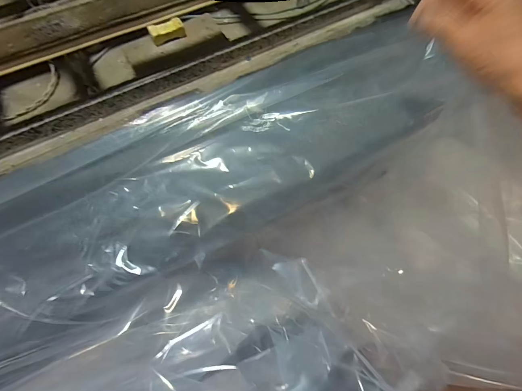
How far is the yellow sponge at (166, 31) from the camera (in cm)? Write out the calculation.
Opposite edges: (150, 37), (183, 25)
Actual size ≈ 5.2 cm
Size in the image = √((183 - 150)² + (37 - 25)²) = 35 px
Focal length ≈ 270 px
Depth = focal length × actual size / size in the image = 270 × 5.2 / 35 = 40.1 cm
